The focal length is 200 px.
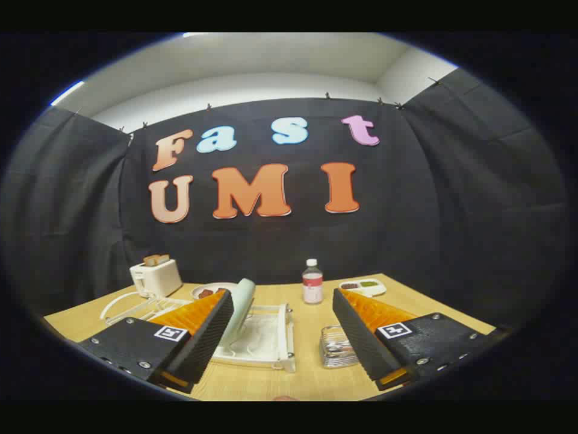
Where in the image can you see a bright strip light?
(67,92)

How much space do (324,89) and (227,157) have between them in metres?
0.734

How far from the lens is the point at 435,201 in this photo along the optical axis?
780 millimetres

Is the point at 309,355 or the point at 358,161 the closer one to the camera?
the point at 309,355

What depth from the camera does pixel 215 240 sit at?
798mm

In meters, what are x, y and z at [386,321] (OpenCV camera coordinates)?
(0.054, 0.063, 0.082)

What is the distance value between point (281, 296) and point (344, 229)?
397 mm

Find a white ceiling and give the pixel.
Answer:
[271, 50]

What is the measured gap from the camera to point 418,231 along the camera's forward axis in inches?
30.80

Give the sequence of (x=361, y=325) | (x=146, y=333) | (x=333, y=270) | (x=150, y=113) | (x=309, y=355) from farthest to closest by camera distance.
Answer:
(x=150, y=113)
(x=333, y=270)
(x=309, y=355)
(x=361, y=325)
(x=146, y=333)

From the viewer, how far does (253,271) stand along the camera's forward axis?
79.1cm

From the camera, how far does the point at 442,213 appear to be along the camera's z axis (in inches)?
29.68

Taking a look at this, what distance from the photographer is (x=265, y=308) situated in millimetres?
469

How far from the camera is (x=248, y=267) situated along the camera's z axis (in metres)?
0.792

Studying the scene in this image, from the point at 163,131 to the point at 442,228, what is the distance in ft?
5.154

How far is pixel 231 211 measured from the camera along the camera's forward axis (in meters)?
0.800

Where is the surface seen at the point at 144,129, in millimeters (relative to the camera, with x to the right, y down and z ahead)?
(-846, -618, 833)

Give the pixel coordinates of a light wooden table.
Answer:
(300, 373)

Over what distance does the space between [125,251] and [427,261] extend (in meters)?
1.591

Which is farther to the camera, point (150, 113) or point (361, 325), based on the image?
point (150, 113)
